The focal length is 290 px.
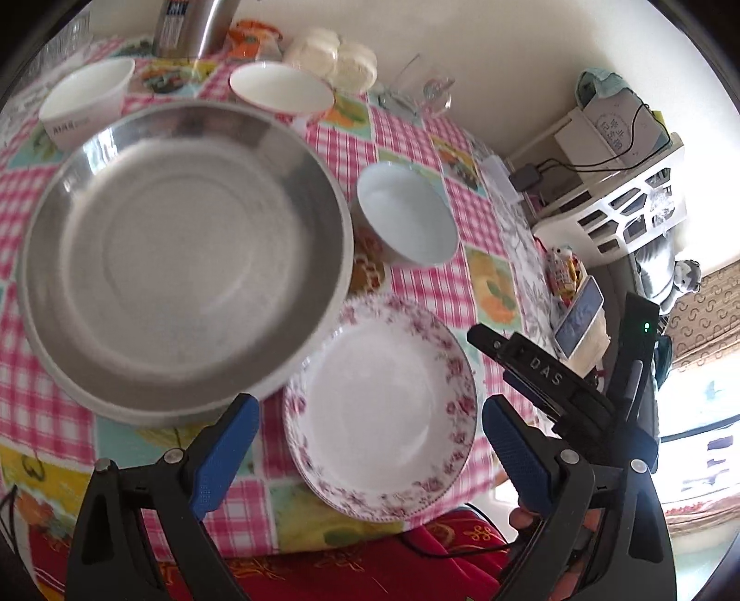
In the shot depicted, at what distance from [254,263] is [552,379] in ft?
0.66

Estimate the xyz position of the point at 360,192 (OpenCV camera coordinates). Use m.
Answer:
(-0.008, -0.108, 0.227)

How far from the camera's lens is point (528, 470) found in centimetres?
6.9

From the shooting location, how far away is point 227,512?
0.14 meters

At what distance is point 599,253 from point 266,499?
935 mm

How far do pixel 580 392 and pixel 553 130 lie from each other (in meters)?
0.74

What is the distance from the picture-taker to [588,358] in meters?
0.46

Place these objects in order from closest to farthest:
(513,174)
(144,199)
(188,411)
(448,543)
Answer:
(188,411) → (144,199) → (448,543) → (513,174)

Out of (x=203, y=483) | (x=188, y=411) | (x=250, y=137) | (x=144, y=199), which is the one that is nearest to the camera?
(x=203, y=483)

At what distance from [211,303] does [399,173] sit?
211 millimetres

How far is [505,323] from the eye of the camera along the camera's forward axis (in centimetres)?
36.0

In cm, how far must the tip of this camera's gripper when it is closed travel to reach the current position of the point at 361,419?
9.3

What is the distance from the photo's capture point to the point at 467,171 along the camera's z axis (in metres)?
0.45

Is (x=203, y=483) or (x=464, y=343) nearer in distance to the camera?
(x=203, y=483)

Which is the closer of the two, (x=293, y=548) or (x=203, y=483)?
(x=203, y=483)

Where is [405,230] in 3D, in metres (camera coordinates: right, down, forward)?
(0.036, -0.086, 0.271)

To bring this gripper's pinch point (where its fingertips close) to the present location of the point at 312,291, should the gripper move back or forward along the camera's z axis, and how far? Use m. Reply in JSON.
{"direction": "forward", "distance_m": 0.050}

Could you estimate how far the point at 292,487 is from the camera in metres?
0.17

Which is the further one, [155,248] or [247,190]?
[247,190]

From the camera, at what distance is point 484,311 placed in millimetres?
339

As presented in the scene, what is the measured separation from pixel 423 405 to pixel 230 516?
0.18 m

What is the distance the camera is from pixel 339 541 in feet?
0.56

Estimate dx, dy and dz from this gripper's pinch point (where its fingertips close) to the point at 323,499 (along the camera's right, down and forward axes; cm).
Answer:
(-2.8, 7.8, 1.9)

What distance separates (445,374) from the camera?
0.26m

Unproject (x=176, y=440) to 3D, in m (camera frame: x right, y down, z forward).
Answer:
(-0.123, 0.078, 0.138)

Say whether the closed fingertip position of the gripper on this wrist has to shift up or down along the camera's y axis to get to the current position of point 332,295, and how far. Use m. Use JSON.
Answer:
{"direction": "up", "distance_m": 0.048}

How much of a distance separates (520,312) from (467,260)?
0.418 feet
